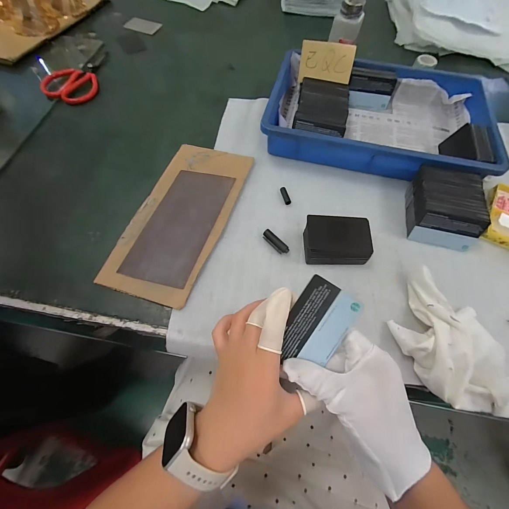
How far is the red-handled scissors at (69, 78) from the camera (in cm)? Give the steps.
Edges: (40, 86), (106, 56)
Real size across the line of sight: about 15.4 cm
Size in pixels = sqrt((106 - 40)^2 + (86 - 56)^2) = 72 px
Focal length: about 260 px
Distance from the camera = focal length * real size / size in pixels = 260 * 15.4 / 72 = 55.6 cm
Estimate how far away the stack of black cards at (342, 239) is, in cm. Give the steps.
Edges: (303, 239), (372, 239)
Real size across the line of sight: about 9.6 cm
Size in pixels = 372 - 303 = 69 px
Distance from the camera = focal length * real size / size in pixels = 260 * 9.6 / 69 = 36.2 cm
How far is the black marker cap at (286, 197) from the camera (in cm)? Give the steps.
Edges: (281, 187), (288, 205)
Real size across the line of sight: about 3.1 cm
Size in pixels = sqrt((288 - 281)^2 + (205 - 187)^2) = 19 px
Distance from the camera = focal length * real size / size in pixels = 260 * 3.1 / 19 = 42.4 cm
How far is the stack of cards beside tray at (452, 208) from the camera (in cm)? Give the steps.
Edges: (447, 169), (447, 248)
Real size across the line of sight: about 11.8 cm
Size in pixels = 248 - 169 = 79 px
Distance from the camera = focal length * real size / size in pixels = 260 * 11.8 / 79 = 38.8 cm
